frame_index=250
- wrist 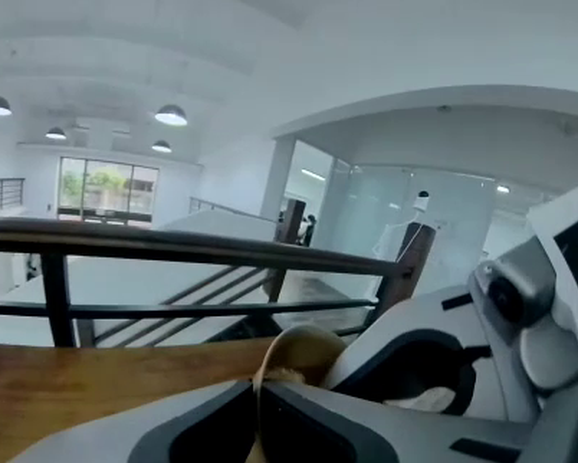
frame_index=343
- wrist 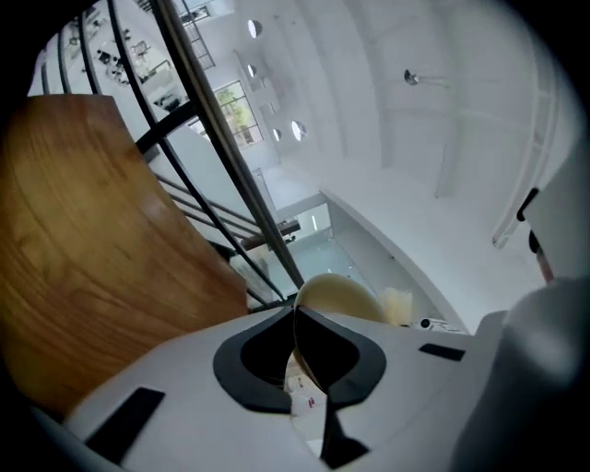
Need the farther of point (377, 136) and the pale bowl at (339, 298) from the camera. Point (377, 136) is more distant.
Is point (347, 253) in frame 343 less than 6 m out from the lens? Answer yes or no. Yes.
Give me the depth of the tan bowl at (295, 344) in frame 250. That's 0.13 m.
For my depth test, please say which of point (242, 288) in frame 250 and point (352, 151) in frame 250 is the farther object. It would be point (352, 151) in frame 250.
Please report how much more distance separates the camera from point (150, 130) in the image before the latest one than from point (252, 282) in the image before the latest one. by 2.64 m
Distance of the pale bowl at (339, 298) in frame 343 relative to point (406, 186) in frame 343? Straight line: 2.93 m.
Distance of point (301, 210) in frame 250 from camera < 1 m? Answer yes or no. No.
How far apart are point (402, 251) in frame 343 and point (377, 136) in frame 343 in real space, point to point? Close to 2.68 m.
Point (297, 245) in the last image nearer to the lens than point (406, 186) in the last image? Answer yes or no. No.
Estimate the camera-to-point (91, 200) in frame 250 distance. That's 4.79 m.
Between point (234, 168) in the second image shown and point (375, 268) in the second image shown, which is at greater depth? Farther: point (375, 268) in the second image shown
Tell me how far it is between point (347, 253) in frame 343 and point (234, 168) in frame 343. approx 4.00 m
